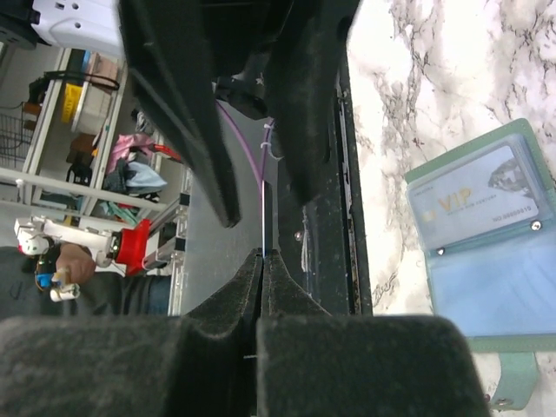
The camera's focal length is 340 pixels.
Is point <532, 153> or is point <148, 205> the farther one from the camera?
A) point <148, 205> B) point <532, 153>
A
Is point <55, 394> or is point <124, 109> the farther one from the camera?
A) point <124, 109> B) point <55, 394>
A
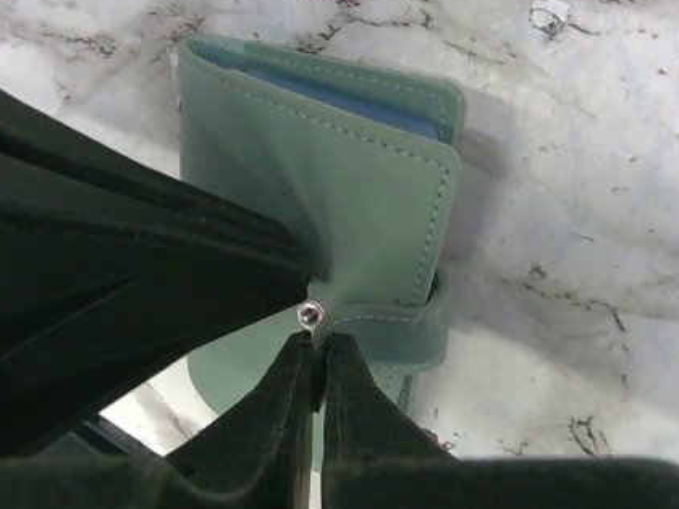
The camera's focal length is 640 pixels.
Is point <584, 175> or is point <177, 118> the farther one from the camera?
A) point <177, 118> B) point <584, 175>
A
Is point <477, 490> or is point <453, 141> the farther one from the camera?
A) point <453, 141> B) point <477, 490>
A
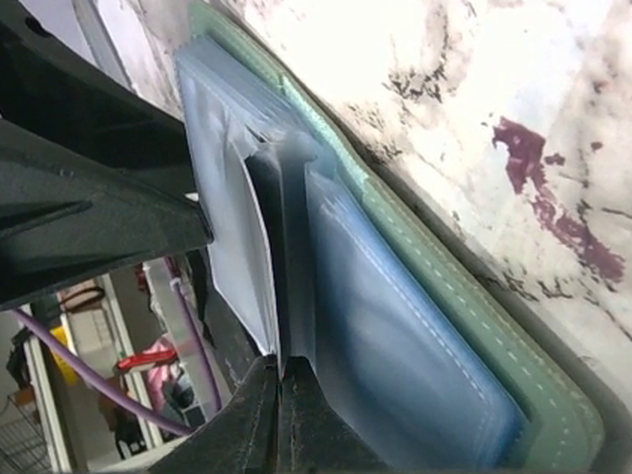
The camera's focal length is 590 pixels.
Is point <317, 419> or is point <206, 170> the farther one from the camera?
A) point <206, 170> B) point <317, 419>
A
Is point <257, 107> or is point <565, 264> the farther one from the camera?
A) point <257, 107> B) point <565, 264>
A
